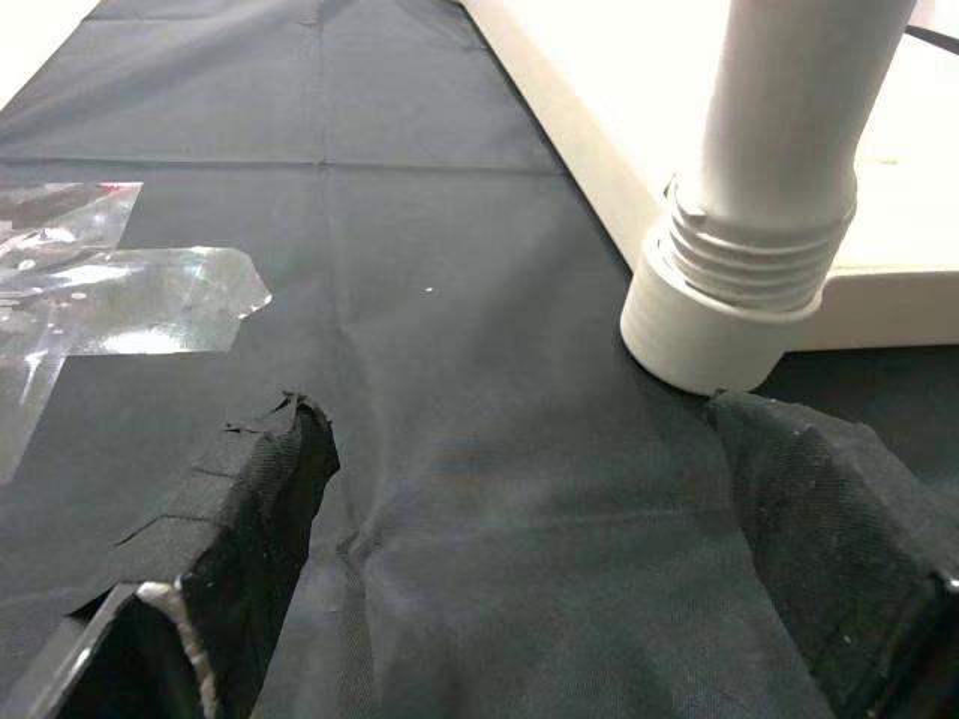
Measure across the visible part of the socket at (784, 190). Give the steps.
Real span ≈ 4.0 cm
Opposite edges: (693, 157), (854, 215)
Span in the image = √((854 - 693)² + (215 - 157)²) = 171 px
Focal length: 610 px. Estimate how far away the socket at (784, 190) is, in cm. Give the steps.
Distance = focal length · real span / span in the image = 610 · 4.0 / 171 = 14.3 cm
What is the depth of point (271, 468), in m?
0.077
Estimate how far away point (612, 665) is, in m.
0.122
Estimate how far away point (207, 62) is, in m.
0.329
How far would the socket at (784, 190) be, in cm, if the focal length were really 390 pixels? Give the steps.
Distance = focal length · real span / span in the image = 390 · 4.0 / 171 = 9.1 cm
